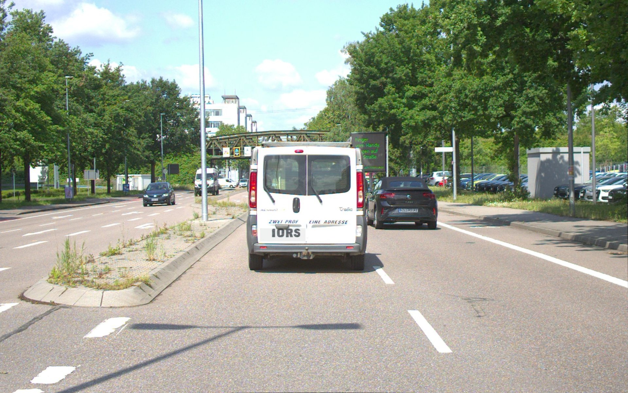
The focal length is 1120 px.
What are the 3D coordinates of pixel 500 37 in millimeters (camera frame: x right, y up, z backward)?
(5546, 4508, -32922)

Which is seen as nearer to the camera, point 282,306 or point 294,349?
point 294,349

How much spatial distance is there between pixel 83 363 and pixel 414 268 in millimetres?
9742

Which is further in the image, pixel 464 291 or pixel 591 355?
pixel 464 291

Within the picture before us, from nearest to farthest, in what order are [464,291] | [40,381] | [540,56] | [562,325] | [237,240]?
1. [40,381]
2. [562,325]
3. [464,291]
4. [237,240]
5. [540,56]

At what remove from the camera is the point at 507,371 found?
349 inches

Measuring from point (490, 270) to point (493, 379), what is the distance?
9752 millimetres

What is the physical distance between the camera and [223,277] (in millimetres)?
16455

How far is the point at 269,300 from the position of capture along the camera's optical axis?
13.6 m

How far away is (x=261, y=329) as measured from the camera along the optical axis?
435 inches

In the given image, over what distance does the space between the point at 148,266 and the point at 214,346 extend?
22.0ft

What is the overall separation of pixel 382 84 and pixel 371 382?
61.9 meters

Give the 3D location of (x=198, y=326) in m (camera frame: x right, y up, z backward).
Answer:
(-1.15, -1.33, -11.27)

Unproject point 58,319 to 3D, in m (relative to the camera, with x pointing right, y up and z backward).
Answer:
(-2.66, -1.32, -11.78)

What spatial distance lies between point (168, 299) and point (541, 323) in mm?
4535

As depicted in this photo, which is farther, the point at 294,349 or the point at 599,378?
the point at 294,349

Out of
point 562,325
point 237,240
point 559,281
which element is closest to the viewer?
point 562,325

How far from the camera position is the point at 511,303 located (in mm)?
13561

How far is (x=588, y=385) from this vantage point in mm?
8385

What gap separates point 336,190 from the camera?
18.9m

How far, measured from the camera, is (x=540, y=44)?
113 ft

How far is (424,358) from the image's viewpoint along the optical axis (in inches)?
368

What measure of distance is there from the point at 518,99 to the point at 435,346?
4122 centimetres
